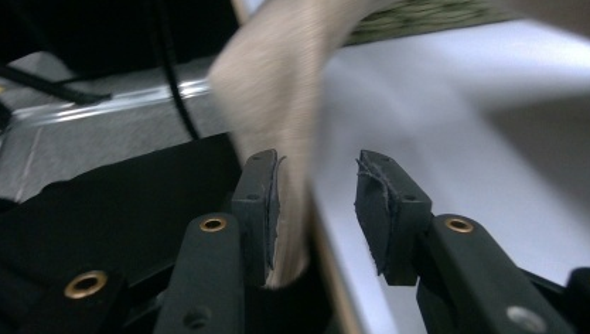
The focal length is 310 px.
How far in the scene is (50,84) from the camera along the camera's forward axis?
1104 millimetres

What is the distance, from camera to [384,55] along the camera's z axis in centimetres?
19.2

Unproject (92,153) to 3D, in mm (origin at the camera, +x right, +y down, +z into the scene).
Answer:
(-687, -46, 1035)

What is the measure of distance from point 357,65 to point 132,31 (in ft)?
4.07

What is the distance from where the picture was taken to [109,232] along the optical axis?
0.681ft

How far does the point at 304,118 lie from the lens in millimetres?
136

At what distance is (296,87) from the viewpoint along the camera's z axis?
143 mm

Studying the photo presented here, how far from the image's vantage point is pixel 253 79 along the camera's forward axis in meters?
0.14

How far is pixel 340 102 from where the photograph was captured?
16.9cm

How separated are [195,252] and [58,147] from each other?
1272 mm

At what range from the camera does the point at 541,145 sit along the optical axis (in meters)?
0.15

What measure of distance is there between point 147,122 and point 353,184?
114.2 cm

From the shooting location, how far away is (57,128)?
110.5 cm

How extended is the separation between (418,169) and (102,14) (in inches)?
50.96

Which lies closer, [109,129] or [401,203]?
[401,203]

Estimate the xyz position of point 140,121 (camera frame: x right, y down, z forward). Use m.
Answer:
(-0.565, -0.169, 1.120)

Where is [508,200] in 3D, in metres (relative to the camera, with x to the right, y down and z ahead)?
(0.091, 0.014, 0.131)

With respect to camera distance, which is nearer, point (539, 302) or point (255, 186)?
point (539, 302)

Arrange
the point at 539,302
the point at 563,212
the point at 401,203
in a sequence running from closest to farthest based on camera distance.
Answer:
1. the point at 539,302
2. the point at 401,203
3. the point at 563,212

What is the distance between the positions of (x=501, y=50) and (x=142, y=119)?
1.17 m

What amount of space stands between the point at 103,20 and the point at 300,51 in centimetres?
125.4

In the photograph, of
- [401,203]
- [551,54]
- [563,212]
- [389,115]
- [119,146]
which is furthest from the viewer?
[119,146]

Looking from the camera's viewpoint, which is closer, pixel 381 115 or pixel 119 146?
pixel 381 115
